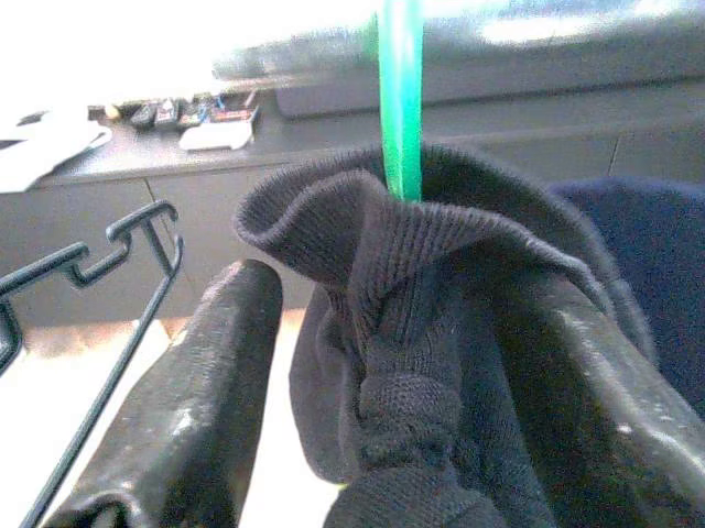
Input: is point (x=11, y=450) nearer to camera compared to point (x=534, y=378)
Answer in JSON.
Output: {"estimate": false}
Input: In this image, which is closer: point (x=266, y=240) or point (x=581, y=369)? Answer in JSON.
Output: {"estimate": "point (x=581, y=369)"}
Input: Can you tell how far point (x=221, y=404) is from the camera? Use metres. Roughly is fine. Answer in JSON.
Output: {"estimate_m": 0.06}
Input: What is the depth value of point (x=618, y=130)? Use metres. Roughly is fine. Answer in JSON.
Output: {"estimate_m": 0.66}
